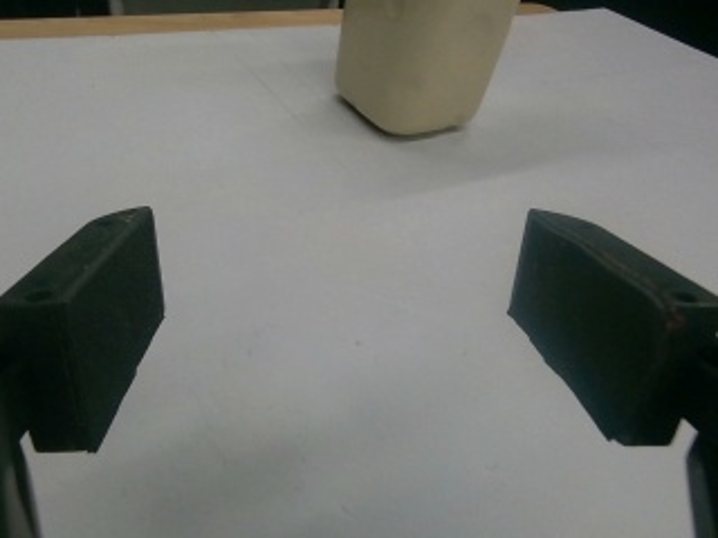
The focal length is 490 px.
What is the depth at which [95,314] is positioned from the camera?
7.5cm

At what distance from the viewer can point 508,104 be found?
0.39 metres

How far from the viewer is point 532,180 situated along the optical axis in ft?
1.02

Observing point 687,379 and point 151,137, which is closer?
point 687,379

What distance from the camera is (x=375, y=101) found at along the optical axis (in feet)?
0.99

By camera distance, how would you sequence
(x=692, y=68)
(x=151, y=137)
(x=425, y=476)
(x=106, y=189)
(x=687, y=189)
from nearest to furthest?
(x=425, y=476) < (x=106, y=189) < (x=151, y=137) < (x=687, y=189) < (x=692, y=68)

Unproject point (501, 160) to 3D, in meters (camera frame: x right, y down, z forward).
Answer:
(0.090, -0.070, 0.322)

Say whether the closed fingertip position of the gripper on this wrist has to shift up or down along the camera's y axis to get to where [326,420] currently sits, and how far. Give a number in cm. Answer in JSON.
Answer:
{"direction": "down", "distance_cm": 5.6}

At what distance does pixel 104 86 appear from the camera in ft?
0.98

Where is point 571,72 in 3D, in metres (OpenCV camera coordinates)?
(0.195, -0.182, 0.469)

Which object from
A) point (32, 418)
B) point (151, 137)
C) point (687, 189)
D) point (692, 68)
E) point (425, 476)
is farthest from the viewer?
point (692, 68)

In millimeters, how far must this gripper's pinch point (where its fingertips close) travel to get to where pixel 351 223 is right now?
139

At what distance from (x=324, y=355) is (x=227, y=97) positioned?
0.21 m

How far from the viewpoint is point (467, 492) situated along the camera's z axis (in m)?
0.16

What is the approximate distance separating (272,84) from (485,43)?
144 mm

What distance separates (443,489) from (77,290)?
5.11 inches

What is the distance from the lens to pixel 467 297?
0.22 meters

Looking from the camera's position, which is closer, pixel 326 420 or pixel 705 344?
pixel 705 344

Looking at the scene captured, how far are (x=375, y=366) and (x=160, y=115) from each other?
0.21 meters

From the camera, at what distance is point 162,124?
27.8 centimetres

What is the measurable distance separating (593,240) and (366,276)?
131 mm

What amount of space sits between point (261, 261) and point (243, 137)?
0.11 m

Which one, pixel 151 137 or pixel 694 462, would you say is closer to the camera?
pixel 694 462

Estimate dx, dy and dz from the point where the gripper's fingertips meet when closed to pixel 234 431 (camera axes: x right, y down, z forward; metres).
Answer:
(-0.035, 0.058, 0.048)

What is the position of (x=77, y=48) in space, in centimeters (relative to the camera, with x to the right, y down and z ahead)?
(-20.1, -15.8, 32.8)

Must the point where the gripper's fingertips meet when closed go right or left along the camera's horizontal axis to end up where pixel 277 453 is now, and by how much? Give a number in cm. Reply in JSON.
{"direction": "left", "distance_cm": 2.1}

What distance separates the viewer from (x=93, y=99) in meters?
0.28
